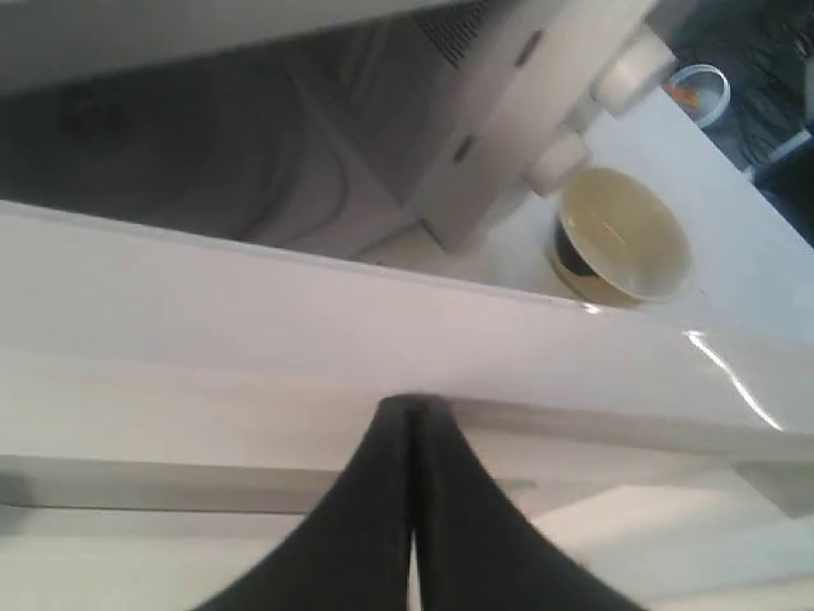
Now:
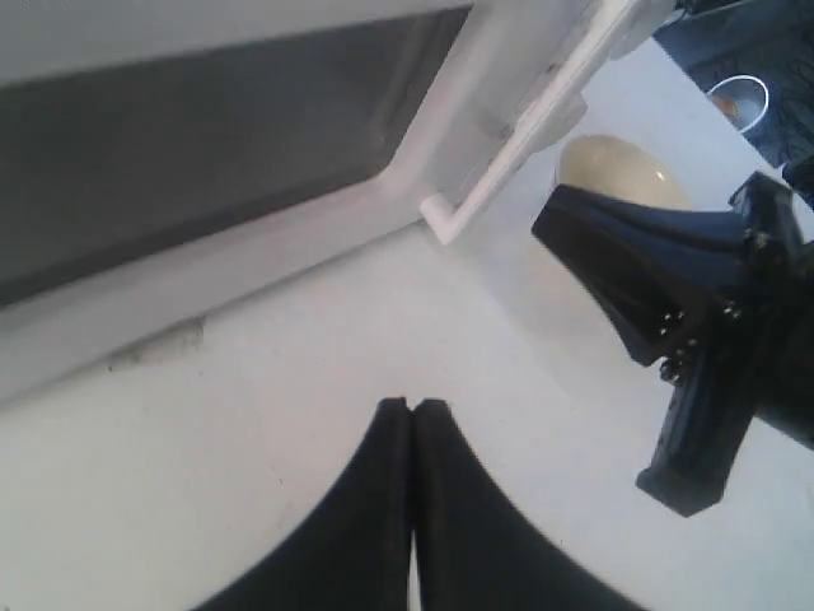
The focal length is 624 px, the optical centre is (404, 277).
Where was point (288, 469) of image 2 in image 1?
hidden
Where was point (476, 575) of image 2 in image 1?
on the gripper
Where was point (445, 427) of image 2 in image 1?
on the gripper
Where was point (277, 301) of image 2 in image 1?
hidden
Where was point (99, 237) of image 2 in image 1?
hidden
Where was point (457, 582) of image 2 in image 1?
on the gripper
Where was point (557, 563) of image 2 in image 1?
on the gripper
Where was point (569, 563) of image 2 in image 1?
on the gripper
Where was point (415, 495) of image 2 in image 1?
on the gripper
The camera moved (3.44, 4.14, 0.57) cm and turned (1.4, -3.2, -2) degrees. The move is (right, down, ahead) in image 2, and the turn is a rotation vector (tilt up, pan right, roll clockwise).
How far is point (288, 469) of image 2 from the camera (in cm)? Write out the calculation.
In image 1: hidden, so can't triangulate
Depth by eye ≈ 34.5 cm
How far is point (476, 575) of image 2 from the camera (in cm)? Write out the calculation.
In image 1: it moves with the camera, so can't triangulate
Depth by eye ≈ 6.5 cm
